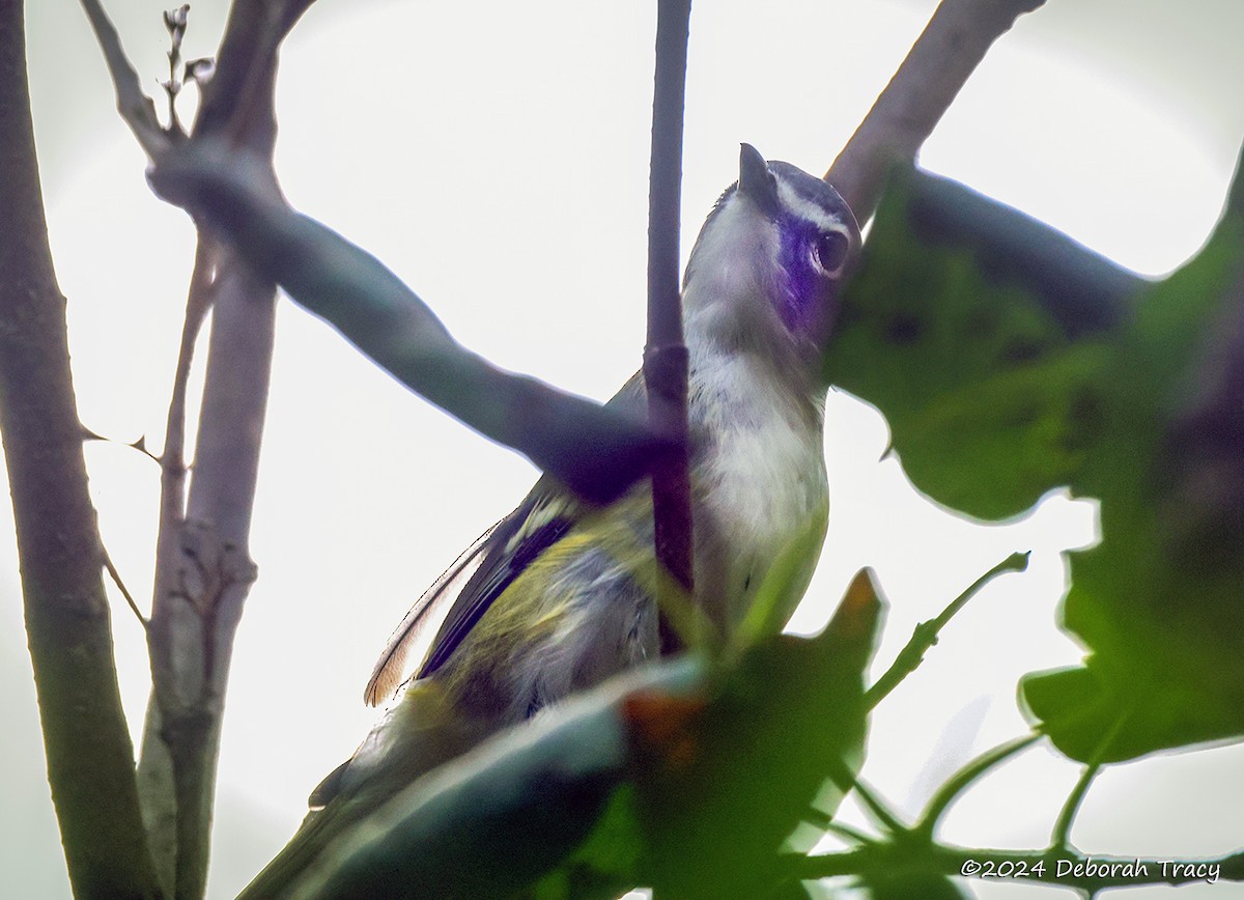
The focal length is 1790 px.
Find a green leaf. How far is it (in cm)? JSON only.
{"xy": [971, 360], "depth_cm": 21.7}
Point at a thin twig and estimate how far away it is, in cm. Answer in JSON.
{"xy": [933, 630], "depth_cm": 22.4}
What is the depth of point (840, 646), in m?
0.21
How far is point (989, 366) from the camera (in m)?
0.22
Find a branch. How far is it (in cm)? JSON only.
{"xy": [404, 325], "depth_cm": 26.2}
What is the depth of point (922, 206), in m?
0.21
